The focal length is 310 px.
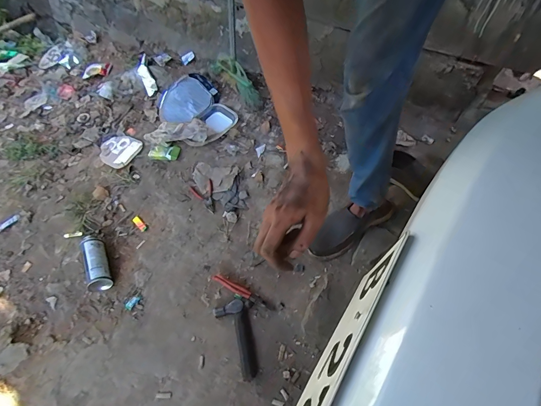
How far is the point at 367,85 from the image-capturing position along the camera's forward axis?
0.600 m

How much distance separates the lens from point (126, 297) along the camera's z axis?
0.926m

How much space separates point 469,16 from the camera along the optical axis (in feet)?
2.948

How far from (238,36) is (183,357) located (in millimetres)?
1184

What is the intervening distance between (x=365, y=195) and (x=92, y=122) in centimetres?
122.0

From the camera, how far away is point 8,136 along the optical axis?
138.7cm

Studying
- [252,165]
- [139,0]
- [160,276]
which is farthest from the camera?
[139,0]

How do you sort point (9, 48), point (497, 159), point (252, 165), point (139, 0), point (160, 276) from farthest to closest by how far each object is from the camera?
point (9, 48), point (139, 0), point (252, 165), point (160, 276), point (497, 159)

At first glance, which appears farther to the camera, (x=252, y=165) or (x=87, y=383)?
(x=252, y=165)

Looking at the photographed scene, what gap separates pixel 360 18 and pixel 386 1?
1.79 inches

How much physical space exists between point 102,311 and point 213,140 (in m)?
0.714

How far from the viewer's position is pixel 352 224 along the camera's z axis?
90.8cm

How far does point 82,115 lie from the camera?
1419 mm

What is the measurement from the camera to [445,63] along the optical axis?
1.010 metres

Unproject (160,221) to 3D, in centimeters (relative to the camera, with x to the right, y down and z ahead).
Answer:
(-37.9, 6.8, 107.9)

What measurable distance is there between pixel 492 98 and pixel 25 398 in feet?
5.245

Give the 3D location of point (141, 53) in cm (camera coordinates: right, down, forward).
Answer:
(-65.4, -75.5, 164.5)

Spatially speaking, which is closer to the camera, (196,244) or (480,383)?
(480,383)

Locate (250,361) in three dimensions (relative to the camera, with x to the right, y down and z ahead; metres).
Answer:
(-0.051, 0.419, 0.786)

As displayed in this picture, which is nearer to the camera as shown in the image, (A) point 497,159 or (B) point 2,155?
(A) point 497,159

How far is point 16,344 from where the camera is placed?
83.0cm

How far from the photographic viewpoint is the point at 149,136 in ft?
4.156

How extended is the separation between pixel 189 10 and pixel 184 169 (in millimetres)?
726
